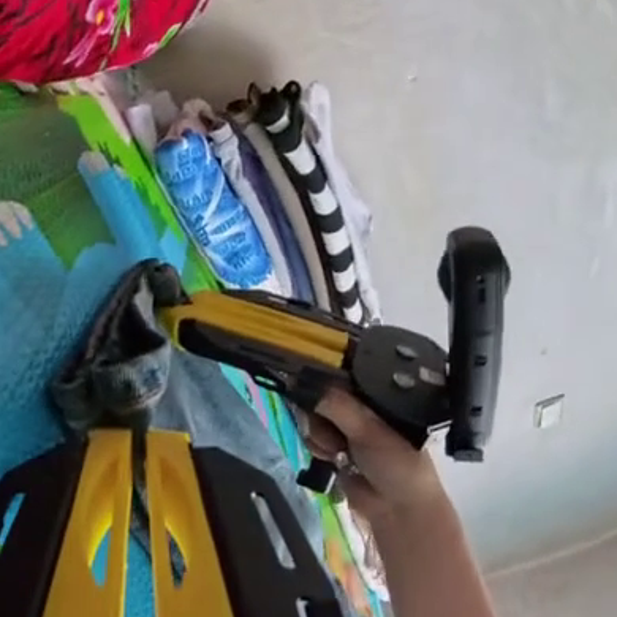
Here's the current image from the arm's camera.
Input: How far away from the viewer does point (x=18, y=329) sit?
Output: The camera is 16.6 cm from point (x=18, y=329).
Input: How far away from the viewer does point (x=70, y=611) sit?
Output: The camera is 5.4 cm from point (x=70, y=611).
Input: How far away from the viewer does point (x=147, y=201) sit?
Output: The camera is 49.3 cm from point (x=147, y=201).
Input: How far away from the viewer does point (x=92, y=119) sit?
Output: The camera is 41.5 cm from point (x=92, y=119).
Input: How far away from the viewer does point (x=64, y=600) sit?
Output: The camera is 5.5 cm from point (x=64, y=600).
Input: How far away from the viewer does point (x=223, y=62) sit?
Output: The camera is 86.4 cm from point (x=223, y=62).
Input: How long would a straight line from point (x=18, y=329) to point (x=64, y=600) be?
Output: ~14.7 cm
